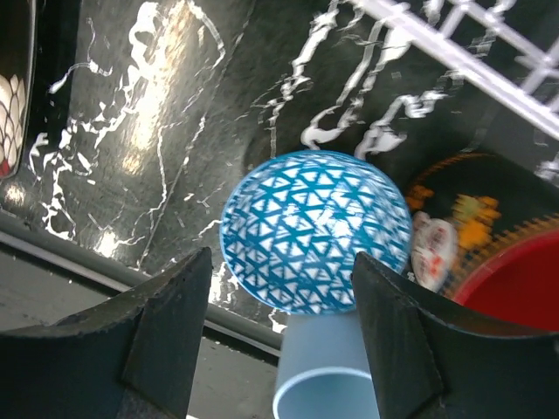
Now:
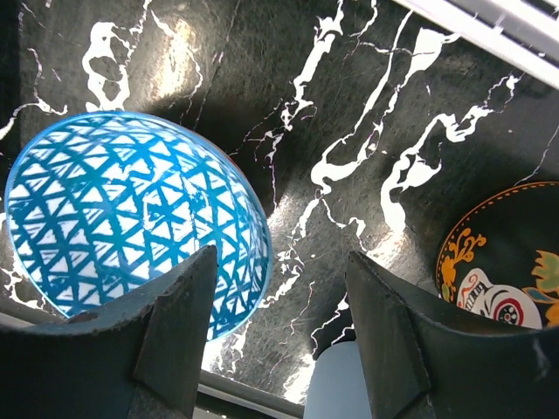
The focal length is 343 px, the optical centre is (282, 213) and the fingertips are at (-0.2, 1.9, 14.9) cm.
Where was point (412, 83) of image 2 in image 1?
[385, 69]
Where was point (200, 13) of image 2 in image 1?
[225, 2]
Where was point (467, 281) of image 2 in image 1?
[416, 222]
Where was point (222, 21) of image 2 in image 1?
[242, 10]
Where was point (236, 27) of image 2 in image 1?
[253, 16]
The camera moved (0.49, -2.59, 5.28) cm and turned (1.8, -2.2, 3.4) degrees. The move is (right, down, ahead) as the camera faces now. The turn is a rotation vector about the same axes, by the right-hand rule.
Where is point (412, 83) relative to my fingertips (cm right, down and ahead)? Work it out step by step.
Same point in image 1: (385, 69)
Lens distortion: small, but the parallax is too slight for a reliable depth
Depth by eye ≈ 16.8 cm
Right of the camera = (x - centre x) × depth / focal length = (412 - 282) × 16.8 / 343 = 6.4 cm
Down from the camera = (y - centre y) × depth / focal length = (83 - 213) × 16.8 / 343 = -6.4 cm
From the fingertips = (right, down, depth) - fingertips = (6.4, -6.4, 16.8) - (-0.2, 1.9, 14.9) = (6.6, -8.3, 1.9) cm
Would closing now pinch that exact spot? no
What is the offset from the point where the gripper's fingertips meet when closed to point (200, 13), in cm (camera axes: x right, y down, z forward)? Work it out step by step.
Same point in image 1: (225, 2)
Lens distortion: small
Without the rotation = (225, 2) rotated by (-1.8, 2.2, -3.4) degrees = (228, 21)
Parallax in x = 228 - 200 = 28 px
Pixels from centre = 228 - 282 = -54 px
Depth = (focal length × move right - pixels from centre × move ahead) / parallax = (343 × 0.49 - (-54) × 5.28) / 28 = (168.07 - (-285.12)) / 28 = 453.19 / 28 = 16.2 cm
Right of the camera ≈ -3.9 cm
Down from the camera ≈ -9.6 cm
From the fingertips = (right, down, depth) - fingertips = (-3.9, -9.6, 16.2) - (-0.2, 1.9, 14.9) = (-3.7, -11.5, 1.3) cm
Would closing now pinch that exact spot? no
